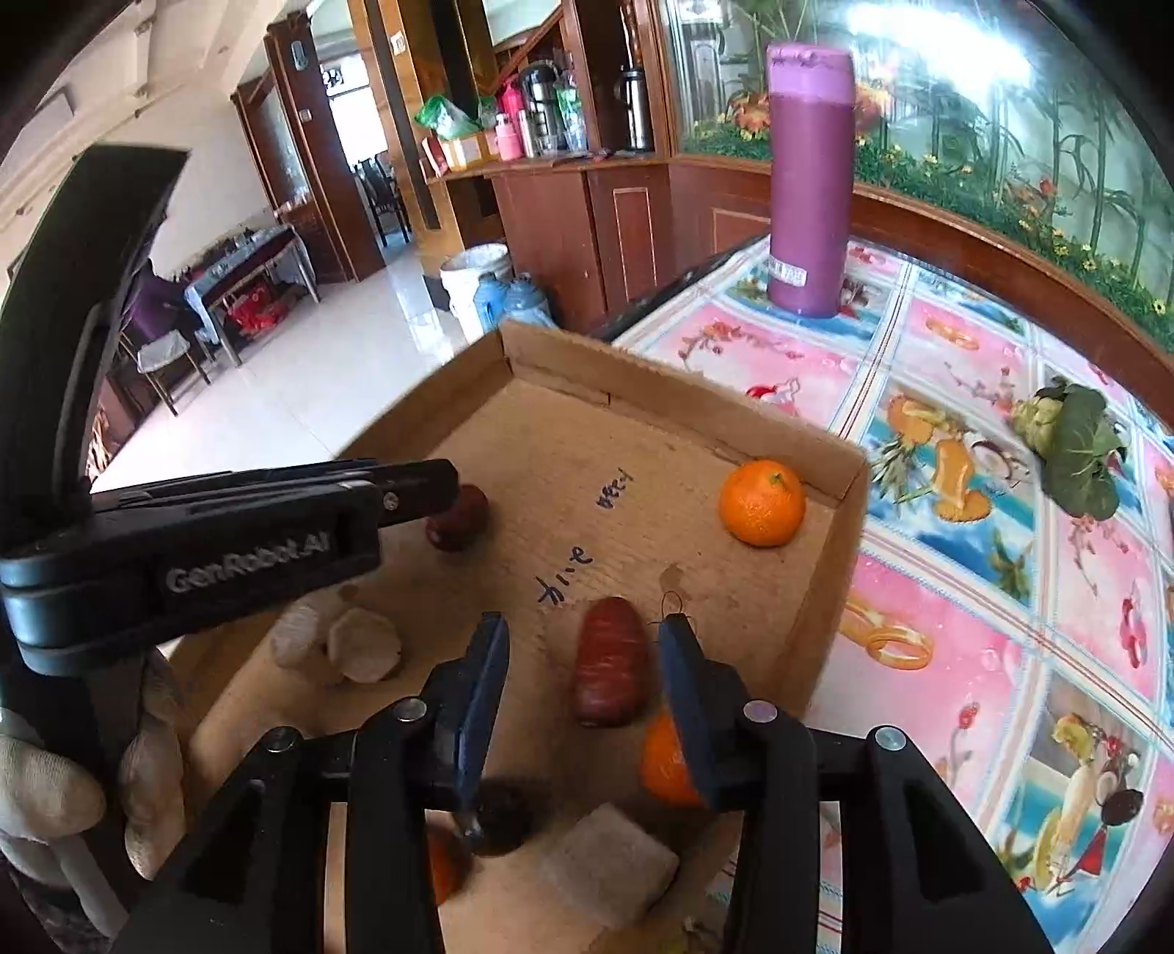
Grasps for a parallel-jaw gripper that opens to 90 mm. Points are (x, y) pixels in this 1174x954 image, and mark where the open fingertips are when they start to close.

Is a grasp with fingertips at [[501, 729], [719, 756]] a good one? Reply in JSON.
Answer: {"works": false, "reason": "slips"}

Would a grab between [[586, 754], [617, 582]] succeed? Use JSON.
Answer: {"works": true}

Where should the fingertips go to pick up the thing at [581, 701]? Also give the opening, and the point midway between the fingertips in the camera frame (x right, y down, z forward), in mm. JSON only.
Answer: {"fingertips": [[548, 658], [685, 669]], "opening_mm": 48, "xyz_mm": [12, 54, 148]}

